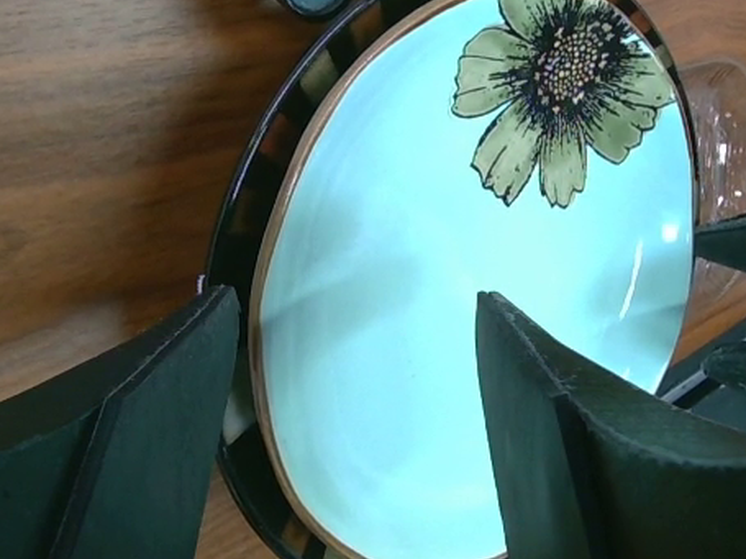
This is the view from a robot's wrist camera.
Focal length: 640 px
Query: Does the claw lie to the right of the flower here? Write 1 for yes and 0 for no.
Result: 0
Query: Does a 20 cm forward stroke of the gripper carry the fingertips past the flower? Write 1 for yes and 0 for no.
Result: 1
